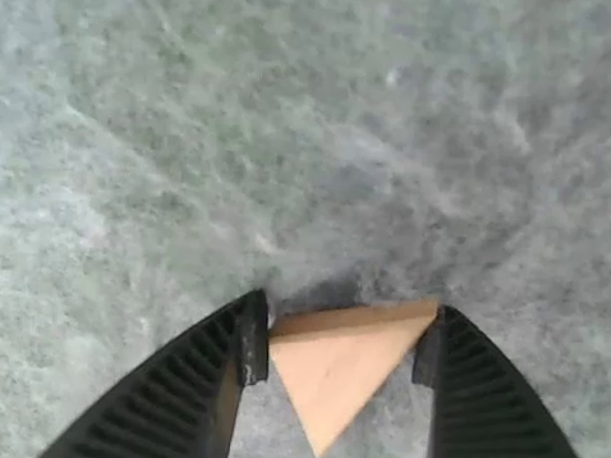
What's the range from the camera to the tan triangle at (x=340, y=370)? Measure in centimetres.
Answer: Roughly 12.0 centimetres from the viewpoint.
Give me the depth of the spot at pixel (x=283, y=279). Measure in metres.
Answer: I'd estimate 0.122 metres.
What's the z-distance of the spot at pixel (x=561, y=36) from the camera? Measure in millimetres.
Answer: Roughly 97 millimetres from the viewpoint.
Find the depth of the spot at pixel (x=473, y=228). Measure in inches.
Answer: That's 4.4 inches.
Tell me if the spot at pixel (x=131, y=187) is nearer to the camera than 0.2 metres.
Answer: Yes
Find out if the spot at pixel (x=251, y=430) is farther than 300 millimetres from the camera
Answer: No
